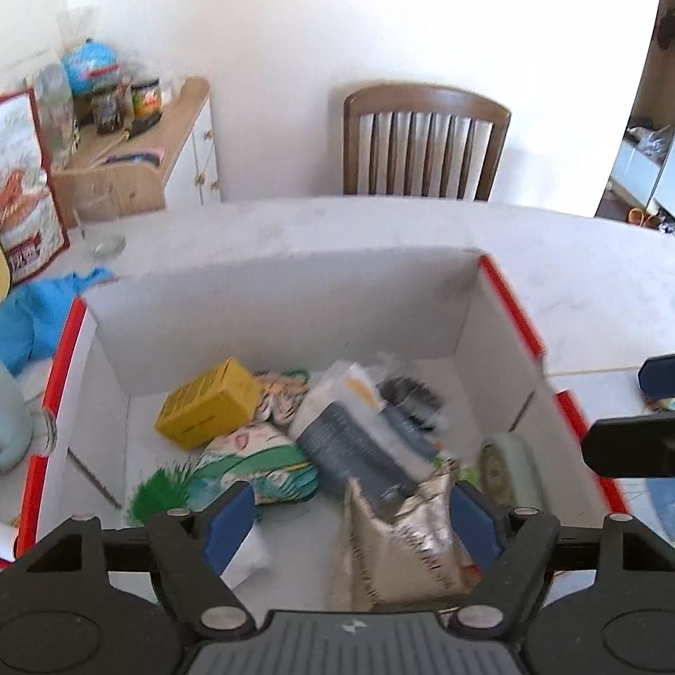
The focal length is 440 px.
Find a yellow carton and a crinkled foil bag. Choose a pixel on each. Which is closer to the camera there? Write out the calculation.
Yellow carton: pixel (216, 403), depth ≈ 25.4 cm
Crinkled foil bag: pixel (394, 558), depth ≈ 20.7 cm
Compare the depths: 20.7 < 25.4
Closer: crinkled foil bag
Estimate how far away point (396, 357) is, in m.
0.35
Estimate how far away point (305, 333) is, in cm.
31.2
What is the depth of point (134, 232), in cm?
47.5
